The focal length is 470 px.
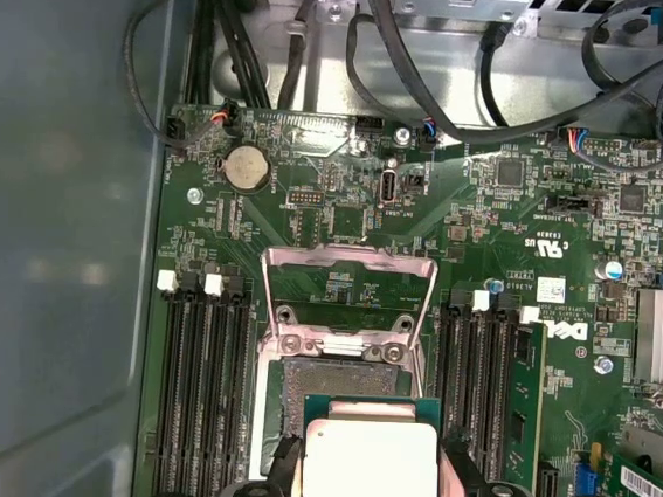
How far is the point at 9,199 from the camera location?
12.6cm

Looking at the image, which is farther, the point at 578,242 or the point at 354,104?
the point at 354,104

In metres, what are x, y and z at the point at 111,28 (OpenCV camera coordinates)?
(-0.080, -0.080, 0.171)

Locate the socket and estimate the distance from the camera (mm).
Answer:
[336, 378], 209 mm

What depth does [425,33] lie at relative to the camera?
0.237 meters

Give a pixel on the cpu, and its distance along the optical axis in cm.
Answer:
[370,473], 14.6 cm

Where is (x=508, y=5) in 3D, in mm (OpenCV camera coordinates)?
(54, -74, 141)

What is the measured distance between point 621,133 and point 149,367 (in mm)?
258

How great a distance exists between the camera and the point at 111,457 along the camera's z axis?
196 millimetres

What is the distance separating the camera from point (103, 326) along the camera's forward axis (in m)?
0.181

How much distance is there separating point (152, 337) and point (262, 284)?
55 millimetres

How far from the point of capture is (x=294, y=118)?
22.1 centimetres

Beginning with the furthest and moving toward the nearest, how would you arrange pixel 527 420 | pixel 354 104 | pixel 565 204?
pixel 354 104
pixel 565 204
pixel 527 420

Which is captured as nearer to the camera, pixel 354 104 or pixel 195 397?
pixel 195 397

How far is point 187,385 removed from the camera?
0.211 meters

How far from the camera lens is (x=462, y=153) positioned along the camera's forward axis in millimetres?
218

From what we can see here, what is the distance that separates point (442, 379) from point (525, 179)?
10.1 cm

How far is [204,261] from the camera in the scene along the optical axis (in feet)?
0.714

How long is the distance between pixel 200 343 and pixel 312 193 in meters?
0.086
